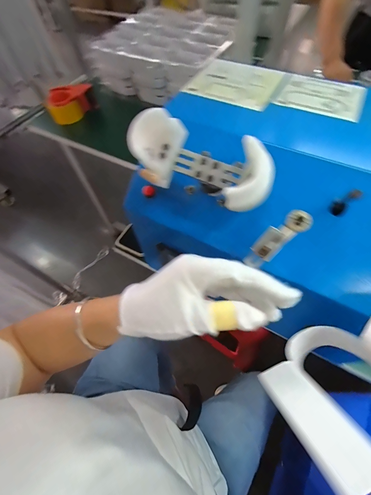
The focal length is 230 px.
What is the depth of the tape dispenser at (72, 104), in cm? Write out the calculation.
Opposite edges: (46, 105), (97, 105)
True span: about 18.3 cm
Apparent span = 97 - 46 = 51 px
Distance = focal length * true span / apparent span = 230 * 18.3 / 51 = 82.5 cm
